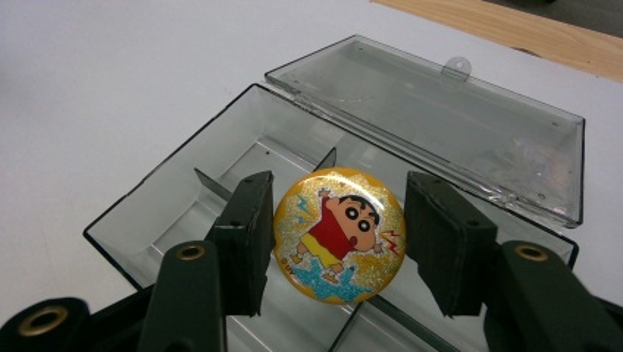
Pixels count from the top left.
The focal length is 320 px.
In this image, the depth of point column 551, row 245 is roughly 136mm.
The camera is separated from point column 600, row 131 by 214mm.
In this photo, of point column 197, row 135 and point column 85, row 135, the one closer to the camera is point column 197, row 135.
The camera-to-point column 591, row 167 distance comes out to 199mm.
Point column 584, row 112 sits 223mm from the camera.
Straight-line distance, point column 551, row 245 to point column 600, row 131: 135mm.
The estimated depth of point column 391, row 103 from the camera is 234mm.
